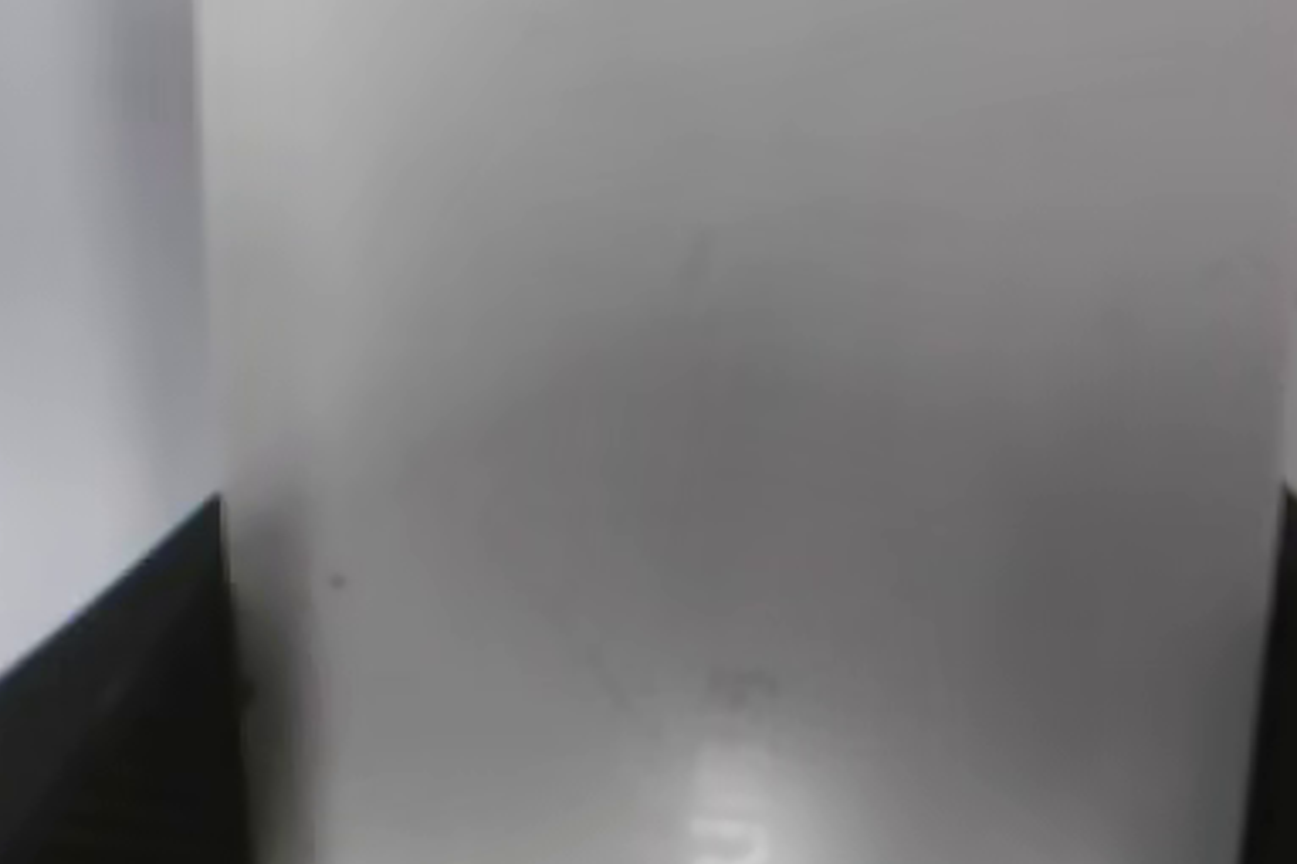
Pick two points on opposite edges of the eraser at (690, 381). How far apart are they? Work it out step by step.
Physical span ~ 6.0 cm
Endpoints: (225, 381), (1281, 381)
Span in the image = 1281 - 225 = 1056 px
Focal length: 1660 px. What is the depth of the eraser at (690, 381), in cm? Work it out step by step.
Distance from the camera = focal length * physical span / span in the image = 1660 * 6.0 / 1056 = 9.4 cm
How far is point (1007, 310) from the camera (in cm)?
9.3
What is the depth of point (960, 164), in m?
0.091
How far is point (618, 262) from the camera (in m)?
0.093
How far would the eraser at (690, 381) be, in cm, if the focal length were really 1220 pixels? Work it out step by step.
Distance from the camera = focal length * physical span / span in the image = 1220 * 6.0 / 1056 = 6.9 cm
